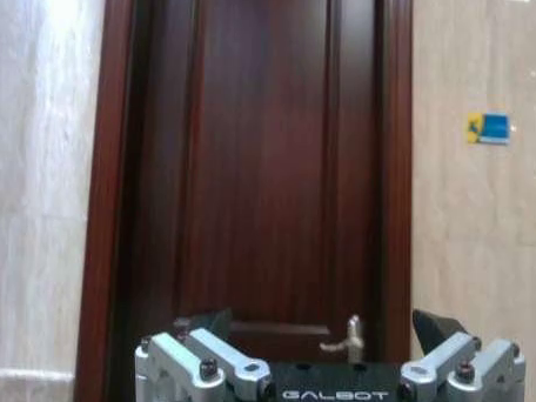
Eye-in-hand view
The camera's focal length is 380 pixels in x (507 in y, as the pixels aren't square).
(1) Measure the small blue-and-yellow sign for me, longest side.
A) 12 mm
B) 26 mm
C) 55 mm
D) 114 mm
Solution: D)
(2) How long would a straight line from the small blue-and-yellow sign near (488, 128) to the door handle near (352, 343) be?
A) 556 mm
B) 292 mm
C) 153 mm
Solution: A)
